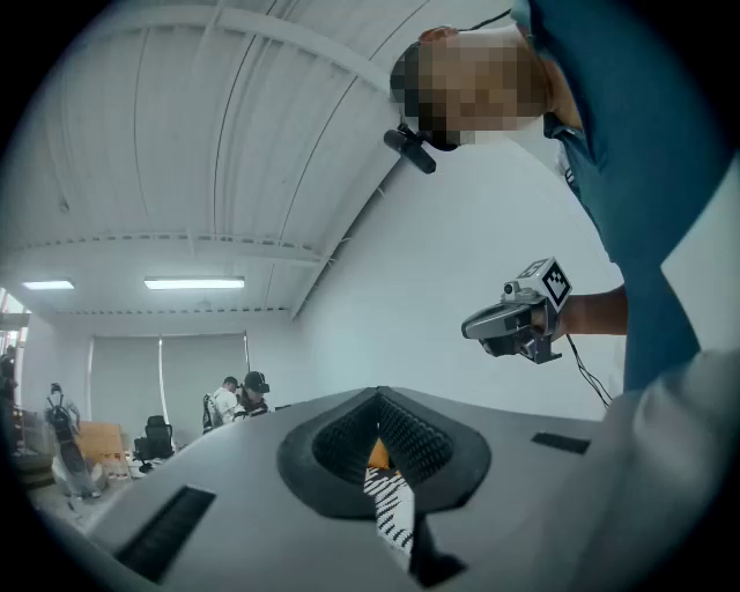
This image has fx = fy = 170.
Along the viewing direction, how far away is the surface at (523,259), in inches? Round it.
about 34 inches
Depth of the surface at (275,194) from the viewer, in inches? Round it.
about 54 inches
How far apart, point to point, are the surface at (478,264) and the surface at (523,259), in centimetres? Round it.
about 29 centimetres
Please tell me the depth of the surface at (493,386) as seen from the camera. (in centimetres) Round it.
about 101 centimetres
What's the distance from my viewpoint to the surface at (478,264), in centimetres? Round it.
about 107 centimetres
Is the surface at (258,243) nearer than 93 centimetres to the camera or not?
no
